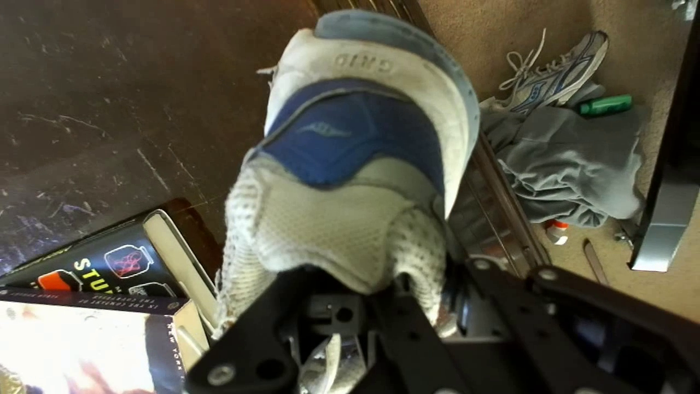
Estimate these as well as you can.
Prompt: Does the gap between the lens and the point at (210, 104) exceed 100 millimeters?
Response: Yep.

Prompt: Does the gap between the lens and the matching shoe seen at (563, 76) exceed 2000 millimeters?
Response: Nope.

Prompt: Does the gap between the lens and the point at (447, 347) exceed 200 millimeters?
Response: Nope.

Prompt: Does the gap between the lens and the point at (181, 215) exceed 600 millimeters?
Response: Nope.

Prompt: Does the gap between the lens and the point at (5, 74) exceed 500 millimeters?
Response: Nope.

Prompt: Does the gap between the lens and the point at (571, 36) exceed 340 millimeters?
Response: Yep.

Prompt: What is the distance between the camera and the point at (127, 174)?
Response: 306 millimeters.

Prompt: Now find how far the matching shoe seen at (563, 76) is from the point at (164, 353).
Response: 834 millimeters.

